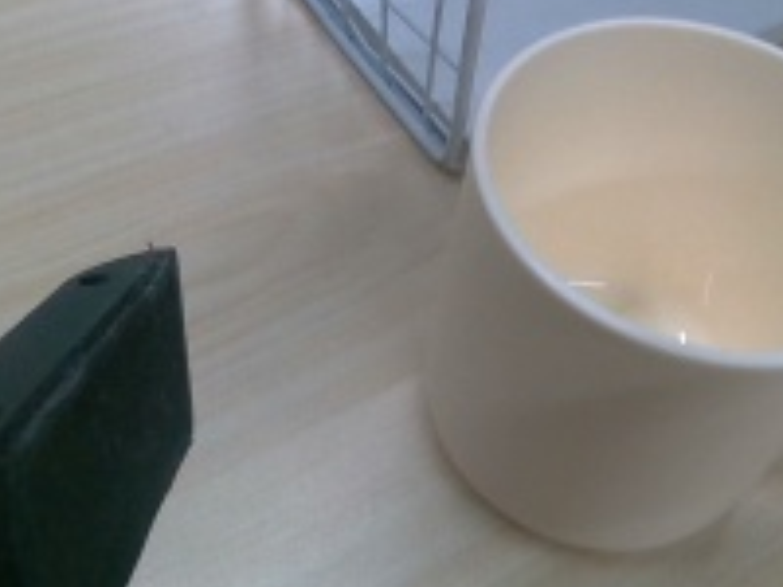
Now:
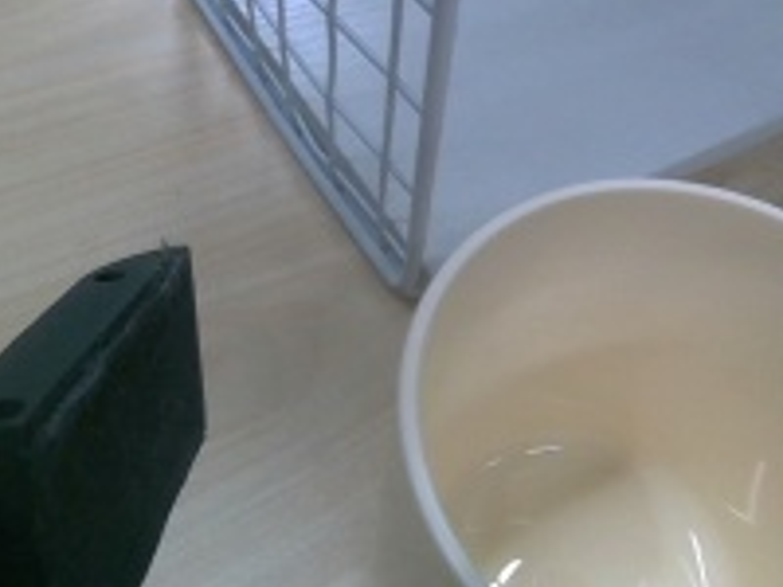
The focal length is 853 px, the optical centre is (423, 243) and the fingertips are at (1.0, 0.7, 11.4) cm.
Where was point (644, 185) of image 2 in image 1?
[664, 24]
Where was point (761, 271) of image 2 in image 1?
[775, 110]
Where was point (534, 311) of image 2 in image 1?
[568, 136]
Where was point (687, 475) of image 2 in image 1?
[699, 297]
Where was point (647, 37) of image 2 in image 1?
out of view
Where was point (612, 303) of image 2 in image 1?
[636, 136]
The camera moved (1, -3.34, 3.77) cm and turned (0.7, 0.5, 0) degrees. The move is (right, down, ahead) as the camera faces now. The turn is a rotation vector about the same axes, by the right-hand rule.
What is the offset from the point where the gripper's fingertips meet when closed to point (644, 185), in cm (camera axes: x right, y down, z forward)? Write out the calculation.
Same point in image 1: (664, 24)
Lens distortion: small
Corrected for the turn = (664, 24) rotated by (-0.7, -0.5, 0) degrees = (655, 36)
Parallax in y = 36 − 185 = -149 px
Pixels from centre = 36 − 243 = -207 px
Depth = (focal length × move down − pixels from centre × move ahead) / parallax = (853 × (-3.34) − (-207) × 3.77) / (-149) = (-2849.02 − (-780.39)) / (-149) = -2068.63 / (-149) = 13.9 cm
Right of the camera = (x − centre x) × depth / focal length = (644 − 423) × 13.9 / 853 = 3.6 cm
Down from the camera = (y − centre y) × depth / focal length = (185 − 243) × 13.9 / 853 = -0.9 cm
From the fingertips = (right, down, depth) − fingertips = (3.6, -0.9, 13.9) − (1.0, 0.7, 11.4) = (2.6, -1.6, 2.5) cm
Is that point where the fingertips would close? no
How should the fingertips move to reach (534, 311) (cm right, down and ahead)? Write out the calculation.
Same point in image 1: (568, 136)
Lens distortion: small
Corrected for the turn = (568, 136) rotated by (-0.7, -0.5, 0) degrees = (560, 147)
Parallax in y = 147 − 311 = -164 px
Pixels from centre = 147 − 243 = -96 px
Depth = (focal length × move down − pixels from centre × move ahead) / parallax = (853 × (-3.34) − (-96) × 3.77) / (-164) = (-2849.02 − (-361.92)) / (-164) = -2487.1 / (-164) = 15.2 cm
Right of the camera = (x − centre x) × depth / focal length = (534 − 423) × 15.2 / 853 = 2.0 cm
Down from the camera = (y − centre y) × depth / focal length = (311 − 243) × 15.2 / 853 = 1.2 cm
From the fingertips = (right, down, depth) − fingertips = (2.0, 1.2, 15.2) − (1.0, 0.7, 11.4) = (1.0, 0.5, 3.8) cm
Is that point where the fingertips would close? no
